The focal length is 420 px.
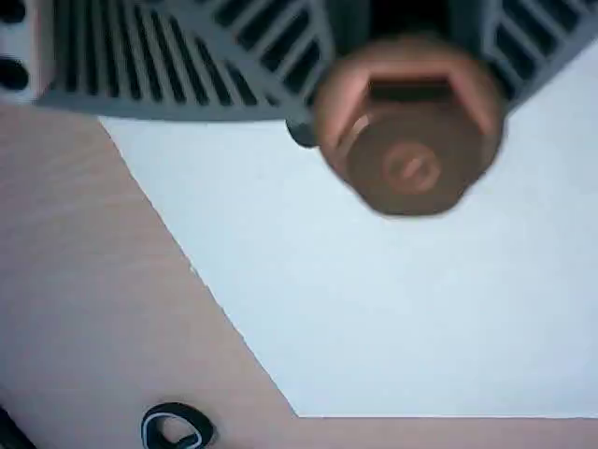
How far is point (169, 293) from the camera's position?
0.244 metres

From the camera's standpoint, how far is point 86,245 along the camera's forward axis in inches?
9.38

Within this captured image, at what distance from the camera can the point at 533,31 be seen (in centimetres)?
5.8

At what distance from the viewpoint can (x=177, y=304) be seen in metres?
0.244

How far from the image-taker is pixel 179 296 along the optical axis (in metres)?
0.244

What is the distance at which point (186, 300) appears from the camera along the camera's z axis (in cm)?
24.4

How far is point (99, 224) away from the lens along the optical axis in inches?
9.35
